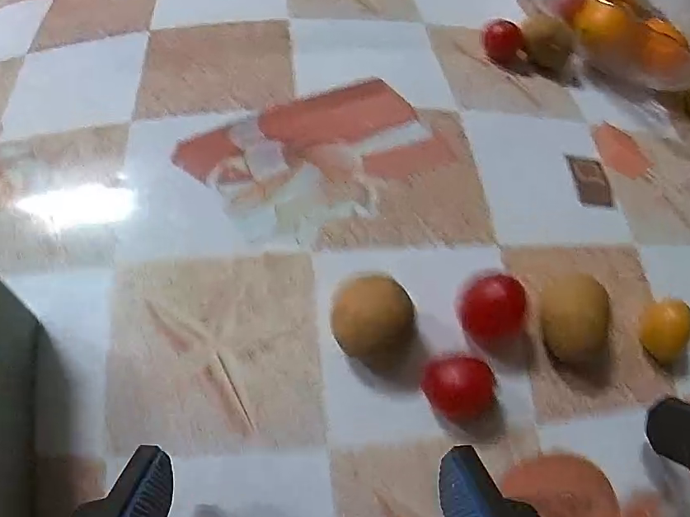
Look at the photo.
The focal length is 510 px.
Q1. How wide should I open the fingers to get around the red tomato at column 457, row 385? Give it in centimeters. Roughly is fine. Return JSON.
A1. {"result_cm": 2}

